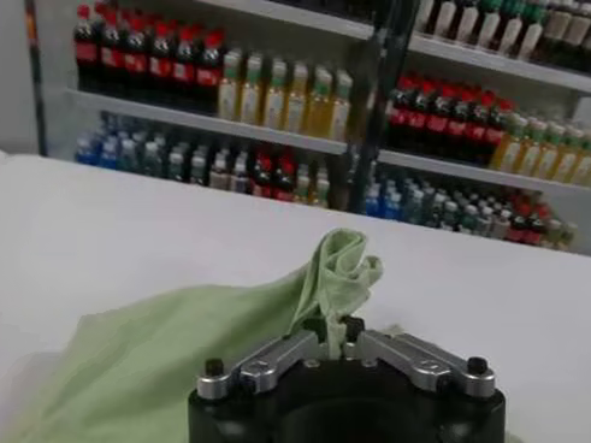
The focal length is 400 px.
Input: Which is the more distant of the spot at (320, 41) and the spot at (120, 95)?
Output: the spot at (320, 41)
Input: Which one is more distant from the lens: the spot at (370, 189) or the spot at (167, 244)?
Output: the spot at (370, 189)
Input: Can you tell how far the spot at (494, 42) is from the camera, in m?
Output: 1.24 meters
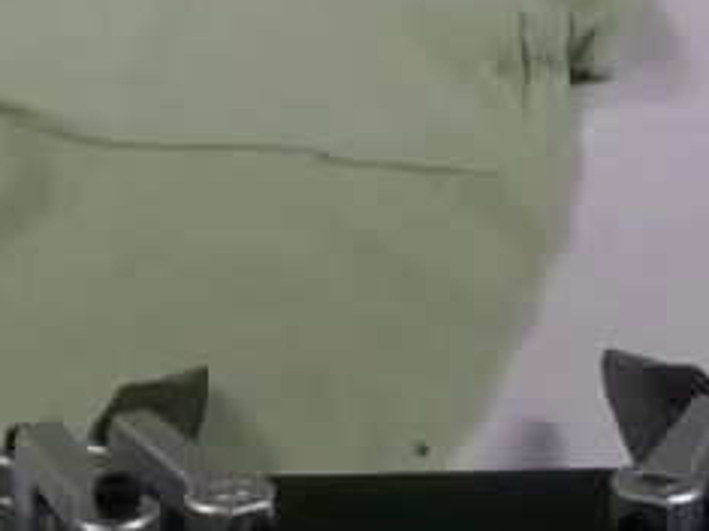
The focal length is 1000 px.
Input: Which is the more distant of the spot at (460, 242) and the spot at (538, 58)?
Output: the spot at (538, 58)
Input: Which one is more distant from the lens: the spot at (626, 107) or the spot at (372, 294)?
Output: the spot at (626, 107)
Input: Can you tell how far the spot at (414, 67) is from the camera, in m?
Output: 0.39 meters
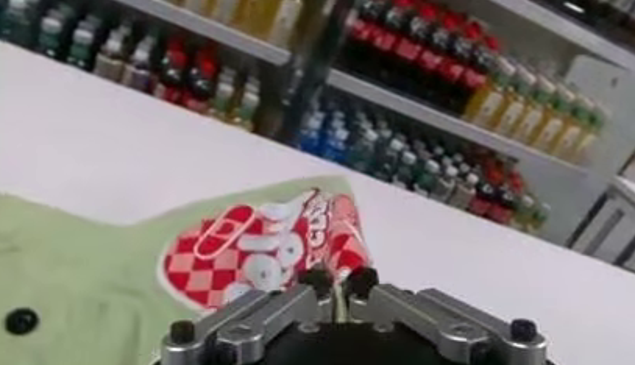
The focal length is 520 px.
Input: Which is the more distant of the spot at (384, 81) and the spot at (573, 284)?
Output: the spot at (384, 81)
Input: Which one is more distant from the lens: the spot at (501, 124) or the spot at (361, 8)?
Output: the spot at (501, 124)
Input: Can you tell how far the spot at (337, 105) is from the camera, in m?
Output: 1.55 meters
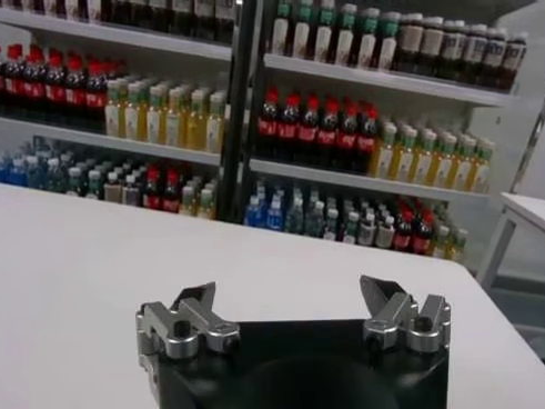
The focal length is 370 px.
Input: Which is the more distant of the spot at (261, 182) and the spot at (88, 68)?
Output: the spot at (261, 182)
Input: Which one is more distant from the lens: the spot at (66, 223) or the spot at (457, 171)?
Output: the spot at (457, 171)
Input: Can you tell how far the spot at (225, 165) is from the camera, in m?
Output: 1.23 meters
